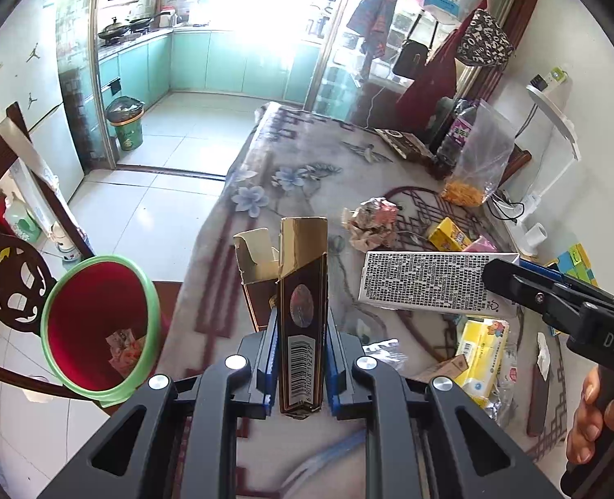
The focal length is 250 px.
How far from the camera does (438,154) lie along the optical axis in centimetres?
56.0

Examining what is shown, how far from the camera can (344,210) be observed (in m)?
0.370

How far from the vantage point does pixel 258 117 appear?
57.8 cm

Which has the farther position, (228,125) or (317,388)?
(228,125)

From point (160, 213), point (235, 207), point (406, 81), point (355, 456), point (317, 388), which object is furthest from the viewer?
point (160, 213)

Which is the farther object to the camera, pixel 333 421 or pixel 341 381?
pixel 333 421

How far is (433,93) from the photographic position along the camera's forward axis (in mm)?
815

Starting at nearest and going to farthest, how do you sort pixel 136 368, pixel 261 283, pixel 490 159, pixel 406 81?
1. pixel 261 283
2. pixel 136 368
3. pixel 490 159
4. pixel 406 81

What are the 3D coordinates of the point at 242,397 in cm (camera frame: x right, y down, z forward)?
(-2.0, 4.6, 6.6)

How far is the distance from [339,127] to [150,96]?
88.52 inches

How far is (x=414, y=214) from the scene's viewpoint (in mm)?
468

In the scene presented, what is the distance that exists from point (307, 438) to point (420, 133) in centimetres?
129.3

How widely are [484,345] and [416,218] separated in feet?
0.917

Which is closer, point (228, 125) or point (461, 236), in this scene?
point (461, 236)

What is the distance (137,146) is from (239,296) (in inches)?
72.61

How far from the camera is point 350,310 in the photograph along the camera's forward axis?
0.312 m

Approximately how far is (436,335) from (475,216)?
40.5 cm

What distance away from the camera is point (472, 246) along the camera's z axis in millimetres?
373

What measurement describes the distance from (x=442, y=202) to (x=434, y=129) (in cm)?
79.0

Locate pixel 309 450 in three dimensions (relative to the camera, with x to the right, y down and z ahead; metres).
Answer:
(0.004, 0.211, 0.202)

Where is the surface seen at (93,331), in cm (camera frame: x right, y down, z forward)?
(-45.6, 17.4, 37.1)

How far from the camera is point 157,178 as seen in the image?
1.323 metres

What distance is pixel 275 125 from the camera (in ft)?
1.733
